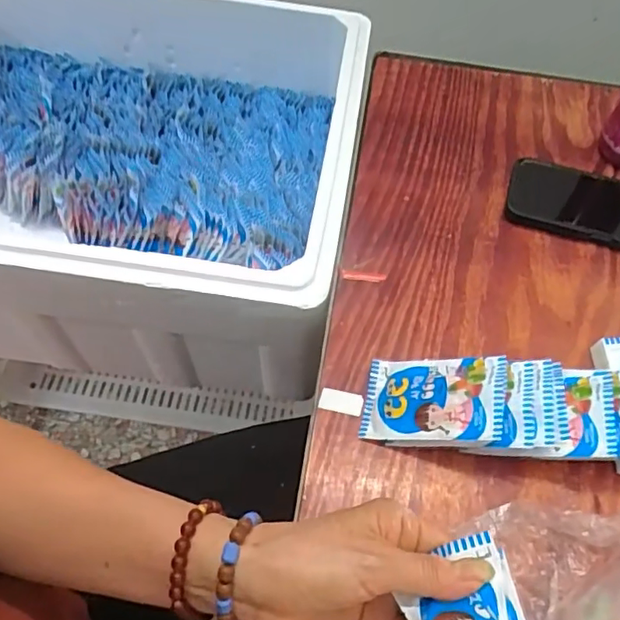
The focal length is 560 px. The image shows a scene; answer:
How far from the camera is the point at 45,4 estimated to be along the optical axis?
2.406 ft

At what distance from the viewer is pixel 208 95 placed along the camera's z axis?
77.3 cm

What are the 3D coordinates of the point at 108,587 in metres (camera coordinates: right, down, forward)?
(-0.109, 0.153, 0.313)

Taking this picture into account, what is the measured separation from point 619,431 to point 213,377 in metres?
0.392

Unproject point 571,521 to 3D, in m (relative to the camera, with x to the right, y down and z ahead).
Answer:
(0.171, 0.138, 0.355)

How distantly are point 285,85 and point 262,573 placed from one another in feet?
2.122

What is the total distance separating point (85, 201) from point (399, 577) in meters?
0.556

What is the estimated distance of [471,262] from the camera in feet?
1.621

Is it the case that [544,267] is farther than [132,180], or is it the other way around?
[132,180]

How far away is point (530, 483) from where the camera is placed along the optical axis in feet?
1.290

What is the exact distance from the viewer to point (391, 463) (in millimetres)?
401

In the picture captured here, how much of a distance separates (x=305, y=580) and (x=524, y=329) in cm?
28.4

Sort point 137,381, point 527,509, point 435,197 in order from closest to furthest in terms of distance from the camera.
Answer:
point 527,509 < point 435,197 < point 137,381

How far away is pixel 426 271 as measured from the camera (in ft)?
1.611

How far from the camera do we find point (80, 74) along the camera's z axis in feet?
2.516

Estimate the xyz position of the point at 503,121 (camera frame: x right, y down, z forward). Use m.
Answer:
(0.210, -0.203, 0.603)

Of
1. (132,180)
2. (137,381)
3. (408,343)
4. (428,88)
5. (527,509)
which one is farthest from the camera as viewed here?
(137,381)

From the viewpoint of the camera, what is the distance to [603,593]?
1.070ft

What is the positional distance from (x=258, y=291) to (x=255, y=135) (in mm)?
320

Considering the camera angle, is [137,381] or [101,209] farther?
[137,381]

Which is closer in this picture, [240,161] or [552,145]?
[552,145]

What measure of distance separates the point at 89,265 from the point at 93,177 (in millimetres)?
246

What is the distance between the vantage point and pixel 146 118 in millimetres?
732
